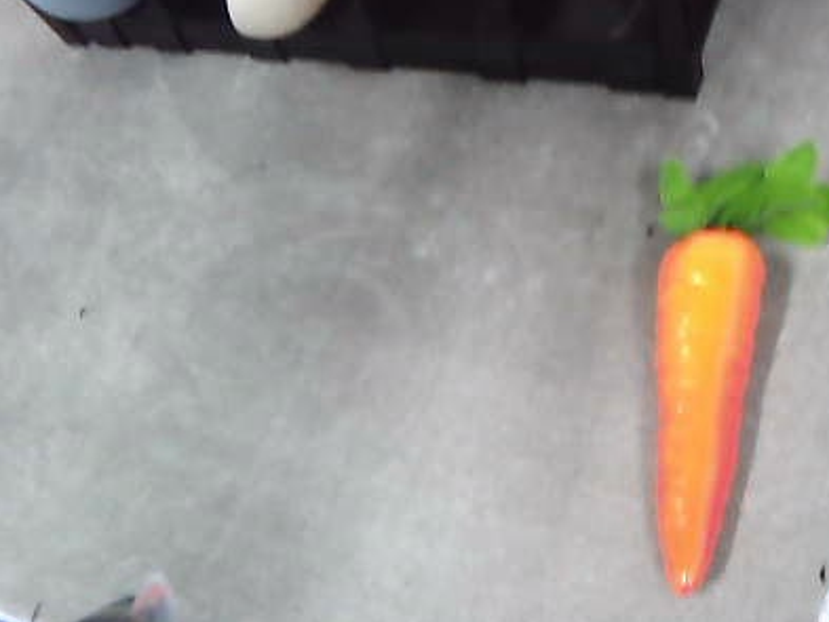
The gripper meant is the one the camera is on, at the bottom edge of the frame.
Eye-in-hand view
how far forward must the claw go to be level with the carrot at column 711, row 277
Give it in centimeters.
24.6cm
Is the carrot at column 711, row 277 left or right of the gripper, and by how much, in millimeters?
Right by 79mm
